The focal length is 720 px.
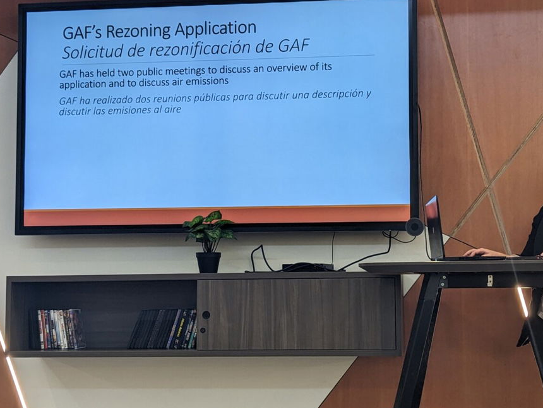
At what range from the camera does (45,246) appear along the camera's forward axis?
3.39m

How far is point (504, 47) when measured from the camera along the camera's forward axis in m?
3.16

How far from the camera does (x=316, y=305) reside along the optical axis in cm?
281

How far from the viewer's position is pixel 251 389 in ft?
10.5

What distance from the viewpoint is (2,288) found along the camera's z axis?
341 cm

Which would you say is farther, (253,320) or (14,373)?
(14,373)

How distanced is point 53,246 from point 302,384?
4.27ft

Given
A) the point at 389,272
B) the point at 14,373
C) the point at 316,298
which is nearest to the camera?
the point at 389,272

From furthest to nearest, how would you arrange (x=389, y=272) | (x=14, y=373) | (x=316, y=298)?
(x=14, y=373)
(x=316, y=298)
(x=389, y=272)

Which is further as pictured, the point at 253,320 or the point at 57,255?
the point at 57,255

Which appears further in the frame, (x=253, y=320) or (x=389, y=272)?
(x=253, y=320)

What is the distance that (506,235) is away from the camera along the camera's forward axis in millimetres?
3092

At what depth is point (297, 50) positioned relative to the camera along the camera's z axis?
3201 millimetres

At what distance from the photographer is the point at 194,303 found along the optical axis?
3261mm

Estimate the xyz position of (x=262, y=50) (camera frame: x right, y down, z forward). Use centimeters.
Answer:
(-4, -68, 323)

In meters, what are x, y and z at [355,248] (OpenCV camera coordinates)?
(0.37, 0.20, 3.17)

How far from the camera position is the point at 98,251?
11.0 ft

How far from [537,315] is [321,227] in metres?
0.94

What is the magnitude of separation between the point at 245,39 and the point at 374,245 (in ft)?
3.53

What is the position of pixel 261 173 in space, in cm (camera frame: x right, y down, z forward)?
(-4, -14, 318)

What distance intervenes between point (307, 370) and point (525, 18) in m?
1.82

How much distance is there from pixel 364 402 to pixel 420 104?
133 cm

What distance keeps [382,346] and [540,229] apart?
777 millimetres
